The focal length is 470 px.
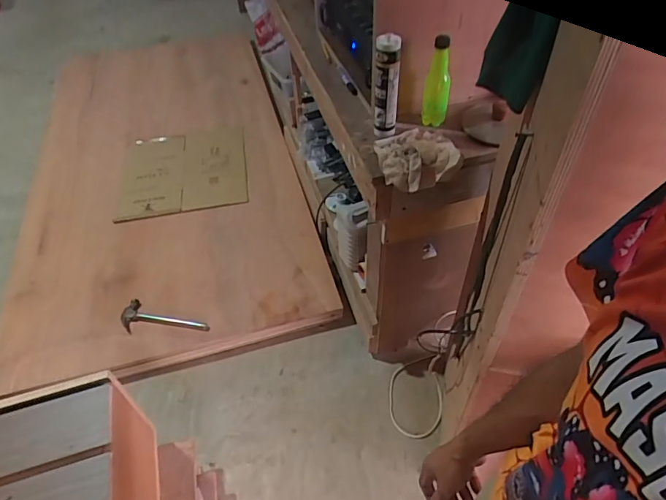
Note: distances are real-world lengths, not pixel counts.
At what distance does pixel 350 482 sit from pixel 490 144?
3.274ft

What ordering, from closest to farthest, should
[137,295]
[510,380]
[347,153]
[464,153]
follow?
[510,380] → [464,153] → [347,153] → [137,295]

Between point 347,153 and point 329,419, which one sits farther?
point 329,419

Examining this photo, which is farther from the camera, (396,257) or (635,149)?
(396,257)

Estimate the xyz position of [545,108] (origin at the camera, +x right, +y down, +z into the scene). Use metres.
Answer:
(0.289, -0.192, 0.640)

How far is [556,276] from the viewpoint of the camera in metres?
0.652

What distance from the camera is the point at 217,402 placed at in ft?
5.067

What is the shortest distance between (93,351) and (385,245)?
3.364ft

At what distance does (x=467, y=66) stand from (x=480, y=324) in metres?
0.589

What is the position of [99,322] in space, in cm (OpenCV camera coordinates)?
(-83.7, 25.8, 169.0)

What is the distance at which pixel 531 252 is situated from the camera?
63.4 cm

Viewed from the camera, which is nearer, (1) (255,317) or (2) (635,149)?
(2) (635,149)

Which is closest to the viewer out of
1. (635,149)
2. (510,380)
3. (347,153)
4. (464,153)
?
(635,149)

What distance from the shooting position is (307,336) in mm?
1680

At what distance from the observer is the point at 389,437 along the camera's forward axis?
1.413m

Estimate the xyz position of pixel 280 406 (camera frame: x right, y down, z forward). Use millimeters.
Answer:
(-169, 504, 1524)

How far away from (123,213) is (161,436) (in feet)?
3.264

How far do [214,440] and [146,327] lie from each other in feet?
1.539

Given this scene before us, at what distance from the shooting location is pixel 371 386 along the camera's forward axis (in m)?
1.515

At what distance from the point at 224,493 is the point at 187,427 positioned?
238mm

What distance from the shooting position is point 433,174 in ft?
3.237

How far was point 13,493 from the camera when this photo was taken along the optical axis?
0.933 metres

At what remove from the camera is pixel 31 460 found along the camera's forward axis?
97.5 cm
